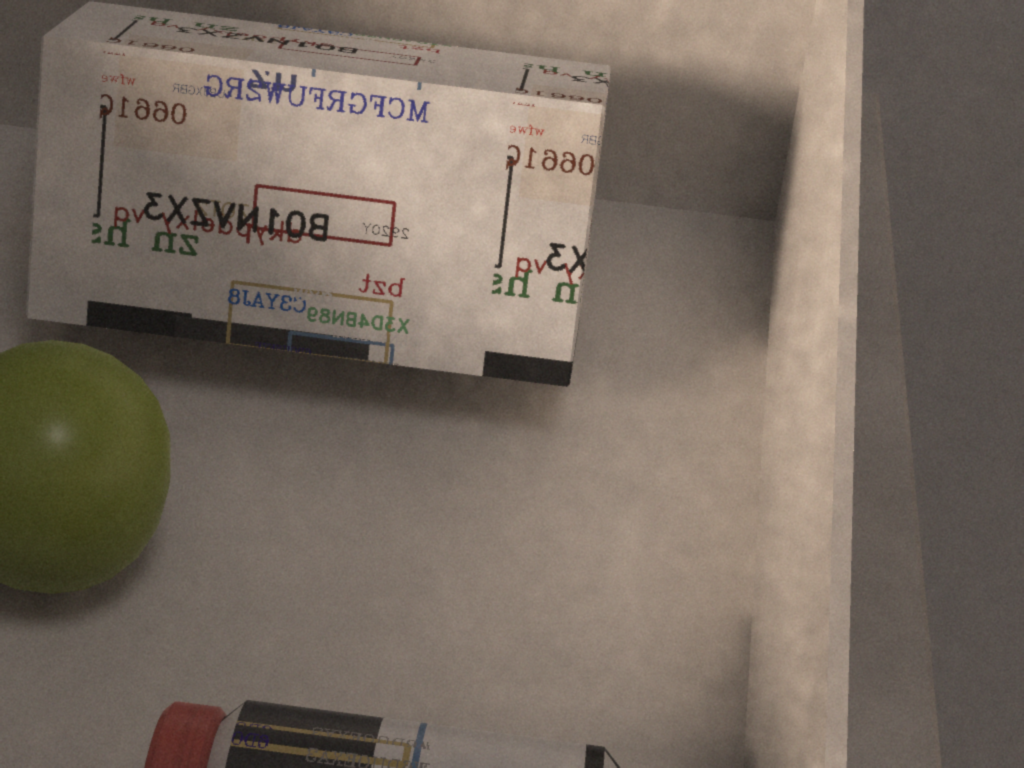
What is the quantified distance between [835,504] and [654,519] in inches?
8.80

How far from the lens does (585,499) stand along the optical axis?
79.7 cm

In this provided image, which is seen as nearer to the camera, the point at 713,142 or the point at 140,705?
the point at 140,705

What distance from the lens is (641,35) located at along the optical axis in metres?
0.85

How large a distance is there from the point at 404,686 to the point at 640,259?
20.1 cm

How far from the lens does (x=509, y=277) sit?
2.571 ft

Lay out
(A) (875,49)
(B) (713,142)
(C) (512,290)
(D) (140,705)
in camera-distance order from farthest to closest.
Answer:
(A) (875,49), (B) (713,142), (C) (512,290), (D) (140,705)

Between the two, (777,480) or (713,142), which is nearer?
(777,480)

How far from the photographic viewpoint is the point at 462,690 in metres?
0.74

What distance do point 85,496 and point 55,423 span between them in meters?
0.02

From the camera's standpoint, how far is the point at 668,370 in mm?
840

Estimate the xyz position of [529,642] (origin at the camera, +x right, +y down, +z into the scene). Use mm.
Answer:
(5, 74, 756)

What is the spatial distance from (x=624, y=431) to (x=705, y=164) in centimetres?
11.3

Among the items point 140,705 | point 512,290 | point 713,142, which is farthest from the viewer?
point 713,142

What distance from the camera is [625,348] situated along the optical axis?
33.32 inches

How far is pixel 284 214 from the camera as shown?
2.567ft

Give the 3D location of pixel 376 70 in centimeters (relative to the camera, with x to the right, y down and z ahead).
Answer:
(-4.0, -9.3, 77.7)

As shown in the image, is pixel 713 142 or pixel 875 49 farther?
pixel 875 49

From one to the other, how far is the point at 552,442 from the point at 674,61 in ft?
0.45

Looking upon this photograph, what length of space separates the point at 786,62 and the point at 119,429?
0.865 feet

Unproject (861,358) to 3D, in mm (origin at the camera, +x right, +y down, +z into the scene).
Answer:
(114, -8, 855)

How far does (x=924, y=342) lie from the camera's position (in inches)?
69.16

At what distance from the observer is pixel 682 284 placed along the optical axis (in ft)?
2.85
